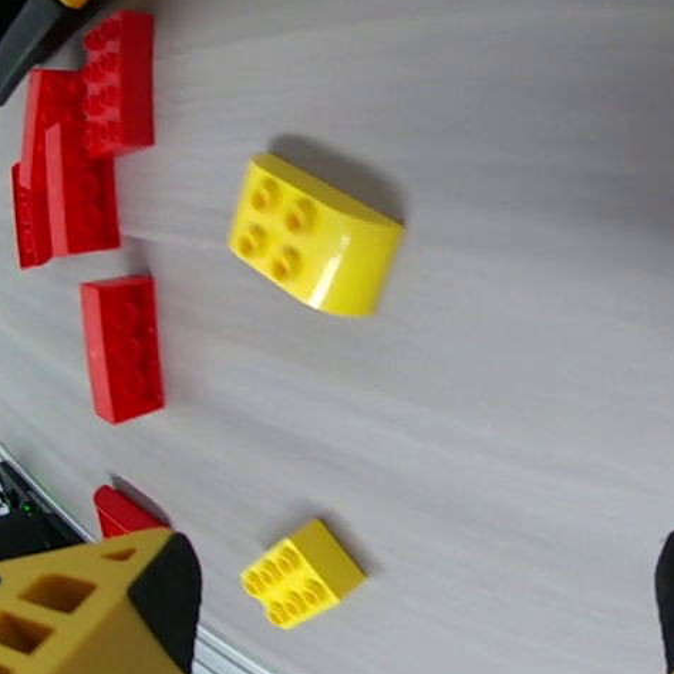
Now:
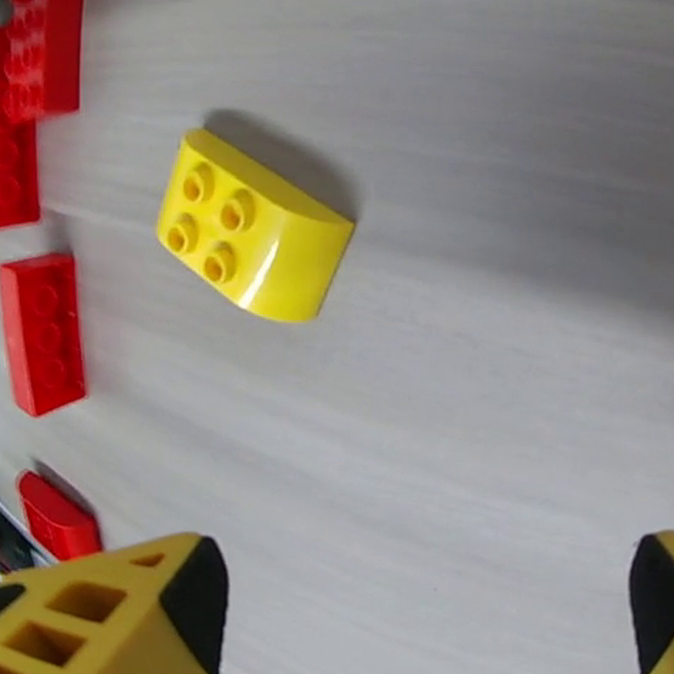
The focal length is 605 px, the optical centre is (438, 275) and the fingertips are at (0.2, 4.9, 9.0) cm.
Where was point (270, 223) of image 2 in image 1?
[329, 227]
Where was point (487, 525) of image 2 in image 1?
[533, 502]
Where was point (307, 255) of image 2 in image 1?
[363, 255]
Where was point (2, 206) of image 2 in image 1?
[83, 233]
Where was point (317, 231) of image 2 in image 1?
[371, 233]
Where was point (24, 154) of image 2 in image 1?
[103, 185]
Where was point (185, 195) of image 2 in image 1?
[253, 206]
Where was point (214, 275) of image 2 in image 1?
[281, 276]
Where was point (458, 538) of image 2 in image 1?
[508, 516]
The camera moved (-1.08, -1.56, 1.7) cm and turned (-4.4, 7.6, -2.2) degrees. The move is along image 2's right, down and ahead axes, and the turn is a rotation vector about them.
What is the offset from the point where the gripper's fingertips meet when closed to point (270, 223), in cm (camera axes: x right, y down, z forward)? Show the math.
Same point in image 1: (329, 227)
Lens distortion: small
Without the rotation = (329, 227) rotated by (4.4, -7.6, 2.2) degrees = (245, 171)
Parallax in y = 171 − 223 = -52 px
Pixels from centre = 171 − 275 = -104 px
Depth = (focal length × move down − pixels from centre × move ahead) ÷ parallax = (605 × (-1.56) − (-104) × 1.7) ÷ (-52) = (-943.8 − (-176.8)) ÷ (-52) = -767 ÷ (-52) = 14.8 cm
Right of the camera ≈ -4.3 cm
Down from the camera ≈ -1.3 cm
From the fingertips = (right, down, depth) − fingertips = (-4.3, -1.3, 14.8) − (0.2, 4.9, 9.0) = (-4.5, -6.2, 5.8) cm
Between the fingers? no
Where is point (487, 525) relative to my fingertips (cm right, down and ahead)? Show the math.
Same point in image 1: (533, 502)
Lens distortion: small
Without the rotation = (533, 502) rotated by (4.4, -7.6, 2.2) degrees = (443, 450)
Parallax in y = 450 − 525 = -75 px
Pixels from centre = 450 − 275 = 175 px
Depth = (focal length × move down − pixels from centre × move ahead) ÷ parallax = (605 × (-1.56) − 175 × 1.7) ÷ (-75) = (-943.8 − 297.5) ÷ (-75) = -1241.3 ÷ (-75) = 16.6 cm
Right of the camera ≈ 1.4 cm
Down from the camera ≈ 7.3 cm
From the fingertips = (right, down, depth) − fingertips = (1.4, 7.3, 16.6) − (0.2, 4.9, 9.0) = (1.2, 2.4, 7.6) cm
Between the fingers? no
